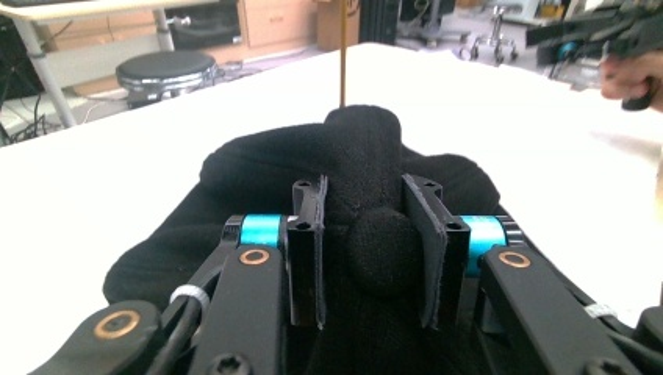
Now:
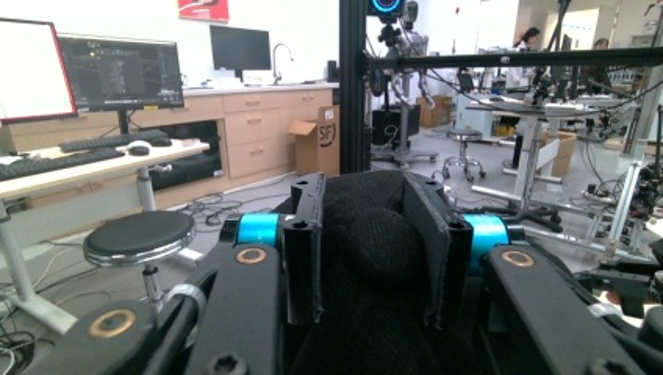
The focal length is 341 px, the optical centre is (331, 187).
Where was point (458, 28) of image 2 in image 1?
out of view
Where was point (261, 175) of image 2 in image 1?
[281, 46]
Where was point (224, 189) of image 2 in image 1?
[244, 58]
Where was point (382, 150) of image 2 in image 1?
[409, 27]
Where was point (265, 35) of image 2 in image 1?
out of view
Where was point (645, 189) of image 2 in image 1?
out of view
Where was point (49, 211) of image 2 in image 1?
[78, 54]
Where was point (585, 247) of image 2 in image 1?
hidden
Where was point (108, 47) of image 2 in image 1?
out of view
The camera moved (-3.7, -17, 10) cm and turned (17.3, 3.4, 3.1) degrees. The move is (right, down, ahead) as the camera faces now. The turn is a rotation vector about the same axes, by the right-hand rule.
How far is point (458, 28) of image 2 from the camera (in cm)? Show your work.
Same point in image 1: out of view, so can't triangulate
Estimated depth ≈ 559.3 cm
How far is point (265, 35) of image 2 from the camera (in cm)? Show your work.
Same point in image 1: out of view, so can't triangulate
Estimated depth ≈ 327.0 cm
